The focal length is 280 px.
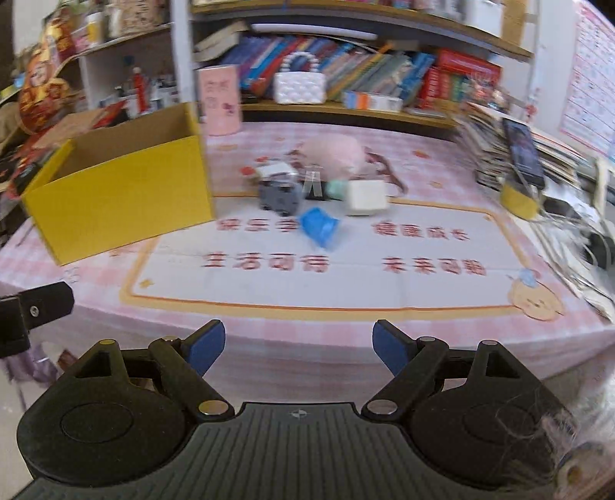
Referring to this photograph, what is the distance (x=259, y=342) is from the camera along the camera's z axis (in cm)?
23.8

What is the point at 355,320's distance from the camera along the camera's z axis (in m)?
0.253

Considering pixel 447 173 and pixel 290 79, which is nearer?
pixel 447 173

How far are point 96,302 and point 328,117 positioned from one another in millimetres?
656

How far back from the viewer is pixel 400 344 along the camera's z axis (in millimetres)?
101

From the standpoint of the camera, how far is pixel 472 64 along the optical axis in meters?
0.563

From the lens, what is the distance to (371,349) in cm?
23.2

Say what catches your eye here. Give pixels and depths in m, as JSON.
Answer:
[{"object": "desk", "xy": [423, 319], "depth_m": 0.251}]

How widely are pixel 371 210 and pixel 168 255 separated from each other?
252 mm

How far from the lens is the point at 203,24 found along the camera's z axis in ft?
1.850

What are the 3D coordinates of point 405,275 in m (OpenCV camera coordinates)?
(0.116, 0.021, 0.293)

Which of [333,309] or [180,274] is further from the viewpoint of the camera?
[180,274]

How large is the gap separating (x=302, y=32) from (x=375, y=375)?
0.749 metres

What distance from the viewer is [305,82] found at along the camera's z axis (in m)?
0.616

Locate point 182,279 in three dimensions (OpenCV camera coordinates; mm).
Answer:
(-120, 26, 284)

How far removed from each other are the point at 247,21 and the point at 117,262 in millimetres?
695

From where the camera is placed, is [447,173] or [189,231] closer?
[189,231]

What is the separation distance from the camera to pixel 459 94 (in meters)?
0.669
